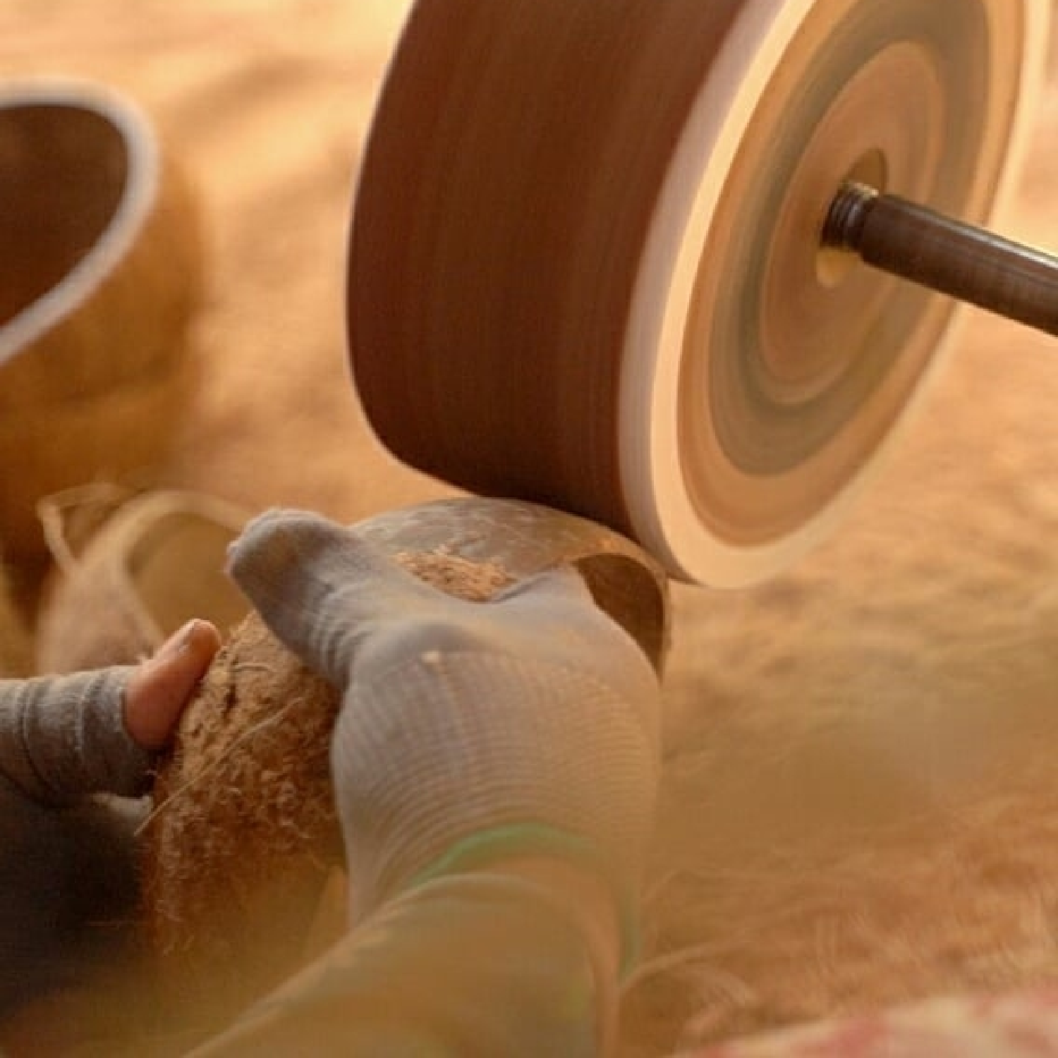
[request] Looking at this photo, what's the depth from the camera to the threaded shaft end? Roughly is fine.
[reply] about 65 centimeters
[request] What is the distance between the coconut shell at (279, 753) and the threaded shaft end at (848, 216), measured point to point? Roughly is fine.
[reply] about 23 centimeters
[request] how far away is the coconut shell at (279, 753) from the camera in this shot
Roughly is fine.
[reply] about 53 centimeters
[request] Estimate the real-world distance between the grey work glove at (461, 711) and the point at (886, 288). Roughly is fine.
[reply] about 26 centimeters
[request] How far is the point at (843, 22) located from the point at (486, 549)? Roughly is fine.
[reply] about 16 centimeters
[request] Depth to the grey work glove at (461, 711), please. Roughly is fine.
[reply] about 49 centimeters
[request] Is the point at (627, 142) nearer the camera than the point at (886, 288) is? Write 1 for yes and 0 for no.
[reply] 1
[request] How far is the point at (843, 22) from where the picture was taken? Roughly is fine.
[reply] about 60 centimeters
